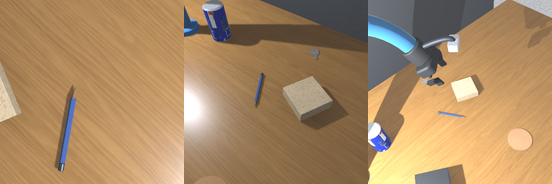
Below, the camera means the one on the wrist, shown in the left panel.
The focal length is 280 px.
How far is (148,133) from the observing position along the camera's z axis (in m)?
0.403

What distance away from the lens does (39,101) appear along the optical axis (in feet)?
1.316

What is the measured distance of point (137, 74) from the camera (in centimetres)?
40.2

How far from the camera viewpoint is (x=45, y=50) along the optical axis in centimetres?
40.0

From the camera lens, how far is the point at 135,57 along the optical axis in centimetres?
40.2

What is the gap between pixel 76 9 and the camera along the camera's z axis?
1.312 feet
